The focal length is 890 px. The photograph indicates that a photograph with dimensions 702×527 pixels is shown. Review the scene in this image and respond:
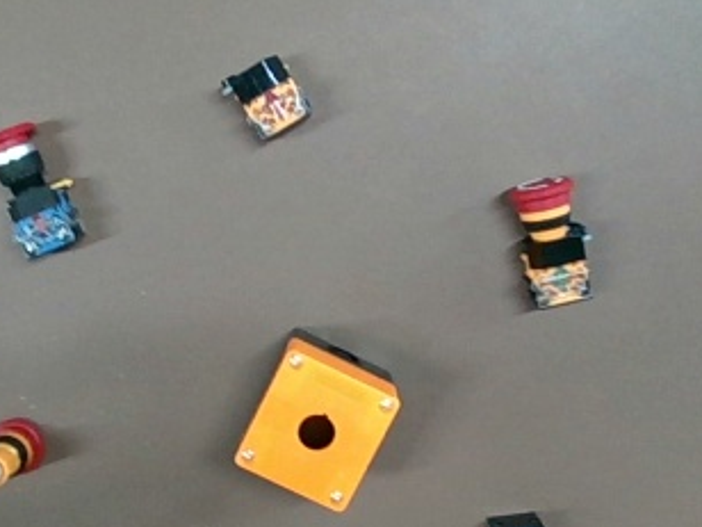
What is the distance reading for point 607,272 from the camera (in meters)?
0.566

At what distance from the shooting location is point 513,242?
56.2 centimetres

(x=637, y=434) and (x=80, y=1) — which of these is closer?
(x=80, y=1)

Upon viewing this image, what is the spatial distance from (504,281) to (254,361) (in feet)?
0.550

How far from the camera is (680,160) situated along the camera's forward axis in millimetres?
558

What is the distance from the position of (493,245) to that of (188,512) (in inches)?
10.50

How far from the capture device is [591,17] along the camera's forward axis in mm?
545

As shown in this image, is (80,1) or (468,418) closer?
(80,1)

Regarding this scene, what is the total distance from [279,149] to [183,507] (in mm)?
245

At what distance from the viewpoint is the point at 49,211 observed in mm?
523

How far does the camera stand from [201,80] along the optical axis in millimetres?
542

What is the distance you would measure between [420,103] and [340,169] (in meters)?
0.063

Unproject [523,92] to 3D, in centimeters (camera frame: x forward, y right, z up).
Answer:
(54.9, 10.4, 10.4)

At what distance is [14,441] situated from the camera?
1.794 feet

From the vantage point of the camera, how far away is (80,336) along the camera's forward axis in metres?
0.562

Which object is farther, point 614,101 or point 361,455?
point 614,101

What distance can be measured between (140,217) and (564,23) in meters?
0.285

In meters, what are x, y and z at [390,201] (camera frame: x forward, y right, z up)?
(0.556, 0.024, 0.038)

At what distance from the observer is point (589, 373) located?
0.575 metres

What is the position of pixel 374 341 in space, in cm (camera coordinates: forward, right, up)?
(56.8, 1.5, -5.0)

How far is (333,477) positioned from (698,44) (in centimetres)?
34.0
